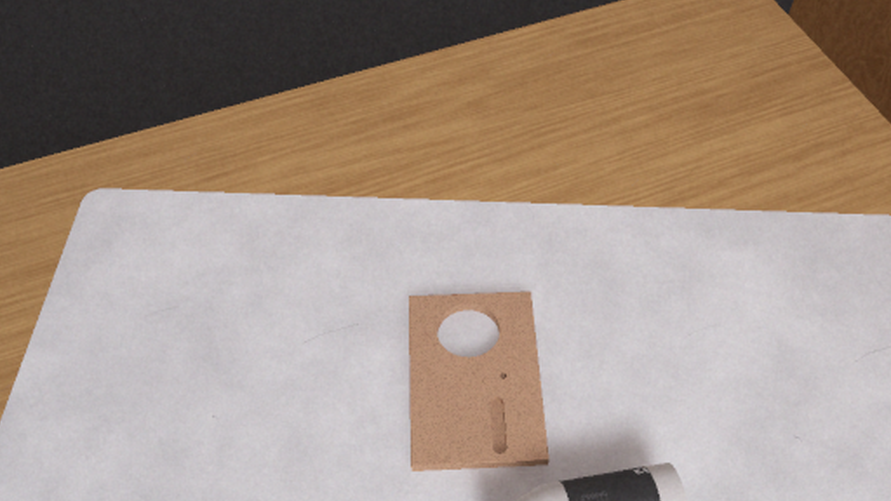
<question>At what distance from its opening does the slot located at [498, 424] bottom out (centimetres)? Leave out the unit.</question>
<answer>0.6</answer>
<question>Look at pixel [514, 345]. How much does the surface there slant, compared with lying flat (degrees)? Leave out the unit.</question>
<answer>0</answer>
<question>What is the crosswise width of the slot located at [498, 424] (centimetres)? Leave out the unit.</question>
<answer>0.9</answer>
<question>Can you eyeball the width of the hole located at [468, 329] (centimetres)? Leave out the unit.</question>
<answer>4.3</answer>
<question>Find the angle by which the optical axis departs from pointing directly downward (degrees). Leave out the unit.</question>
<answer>37</answer>
